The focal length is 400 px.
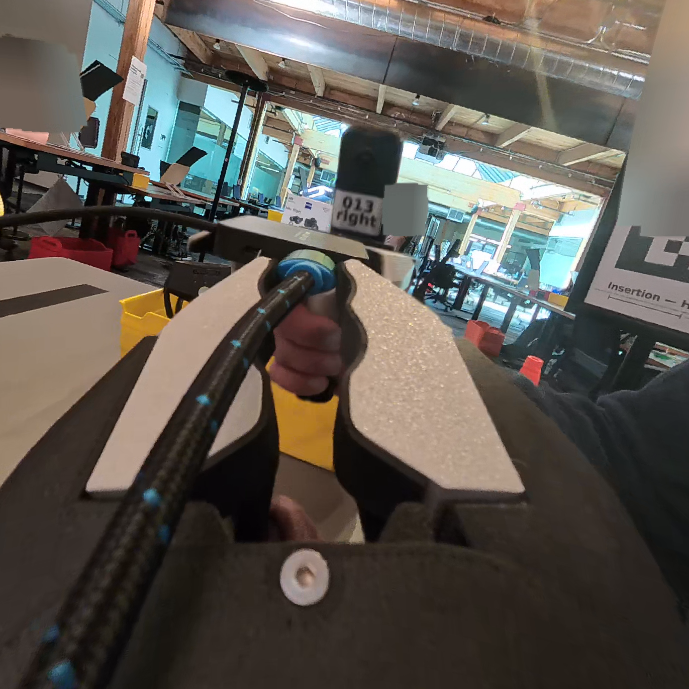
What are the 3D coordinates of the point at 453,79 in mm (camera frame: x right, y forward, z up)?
(1065, 3859, 2659)

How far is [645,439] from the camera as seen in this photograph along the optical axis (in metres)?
0.357

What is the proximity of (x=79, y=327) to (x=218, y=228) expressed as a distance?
0.474 meters

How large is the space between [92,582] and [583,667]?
5.5 cm

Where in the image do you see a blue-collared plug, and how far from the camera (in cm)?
(298, 271), 12.1 cm

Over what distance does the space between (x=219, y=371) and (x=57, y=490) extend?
0.030 m

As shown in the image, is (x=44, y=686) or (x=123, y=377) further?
(x=123, y=377)

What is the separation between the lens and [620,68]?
331.4 cm

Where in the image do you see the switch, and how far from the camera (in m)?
[285, 234], 0.177 m

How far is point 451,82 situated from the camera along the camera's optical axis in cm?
386.9

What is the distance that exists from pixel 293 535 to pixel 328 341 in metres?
0.150

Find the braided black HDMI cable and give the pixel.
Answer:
[191, 414]

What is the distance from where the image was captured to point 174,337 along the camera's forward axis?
0.293 ft

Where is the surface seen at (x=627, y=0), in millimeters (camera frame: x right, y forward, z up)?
(2174, 3044, 2673)

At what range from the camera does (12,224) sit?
232 millimetres

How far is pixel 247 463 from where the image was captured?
7.0 centimetres

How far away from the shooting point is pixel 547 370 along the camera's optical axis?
406.5 cm

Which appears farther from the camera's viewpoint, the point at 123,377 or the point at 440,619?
the point at 123,377

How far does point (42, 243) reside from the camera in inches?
92.07
